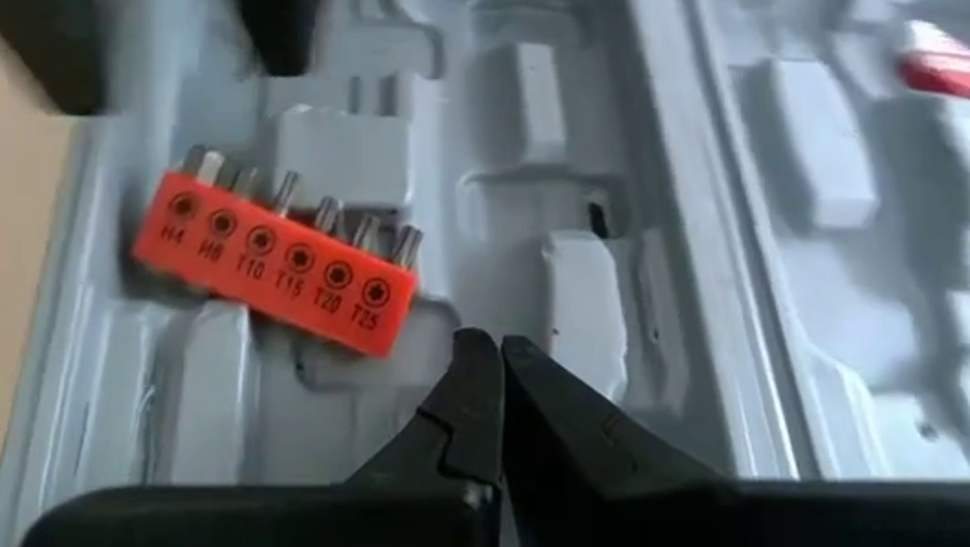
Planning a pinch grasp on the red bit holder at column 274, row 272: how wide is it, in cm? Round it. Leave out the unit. 2
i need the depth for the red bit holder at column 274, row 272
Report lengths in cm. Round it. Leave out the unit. 11
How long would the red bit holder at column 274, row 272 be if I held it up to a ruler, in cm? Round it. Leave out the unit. 5
